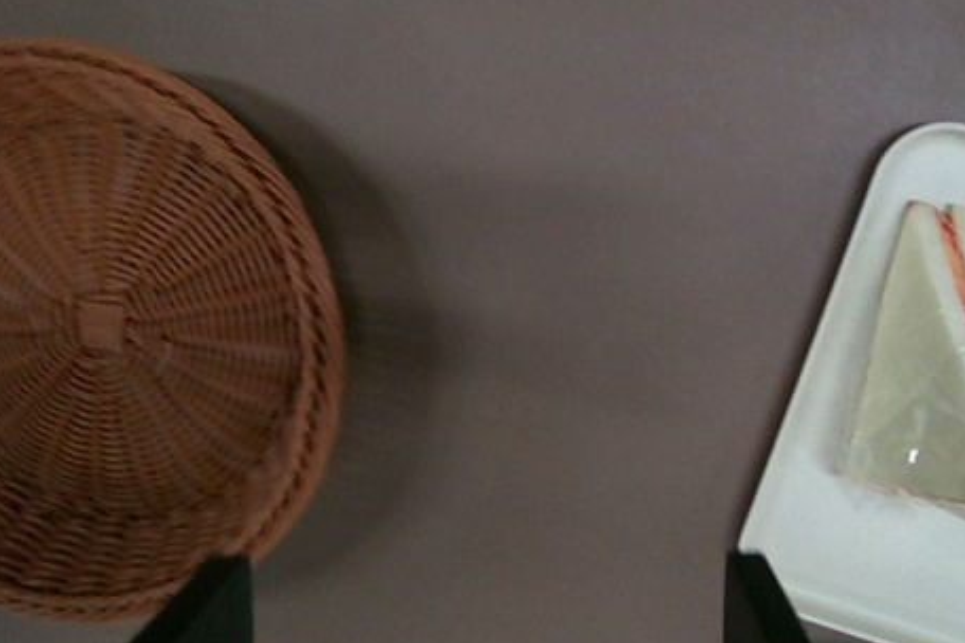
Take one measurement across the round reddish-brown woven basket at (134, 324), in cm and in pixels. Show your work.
Physical span ≈ 27.6 cm
Edge pixels: (132, 58), (132, 616)
Span in the image = 616 - 58 = 558 px
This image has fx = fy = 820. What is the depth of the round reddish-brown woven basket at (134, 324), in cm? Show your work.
Depth = focal length * physical span / span in the image = 820 * 27.6 / 558 = 40.6 cm
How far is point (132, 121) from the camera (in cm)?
42.3
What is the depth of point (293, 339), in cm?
42.8
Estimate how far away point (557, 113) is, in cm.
41.2
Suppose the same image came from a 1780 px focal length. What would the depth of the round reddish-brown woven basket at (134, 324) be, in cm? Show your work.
Depth = focal length * physical span / span in the image = 1780 * 27.6 / 558 = 88.0 cm
